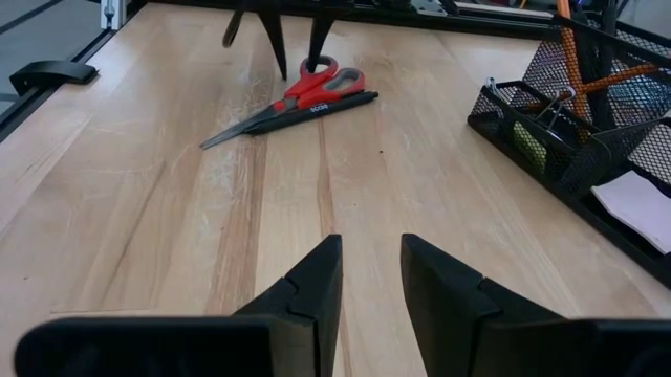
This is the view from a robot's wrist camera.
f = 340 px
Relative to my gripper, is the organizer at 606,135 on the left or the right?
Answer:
right
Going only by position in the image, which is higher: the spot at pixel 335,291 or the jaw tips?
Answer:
the jaw tips
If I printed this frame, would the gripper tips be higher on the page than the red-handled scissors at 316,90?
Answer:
no
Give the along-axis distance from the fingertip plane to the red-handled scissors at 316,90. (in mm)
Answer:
234 millimetres
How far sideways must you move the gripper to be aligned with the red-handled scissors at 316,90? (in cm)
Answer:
3.1 centimetres left
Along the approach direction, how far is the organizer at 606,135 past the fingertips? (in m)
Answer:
0.145 metres
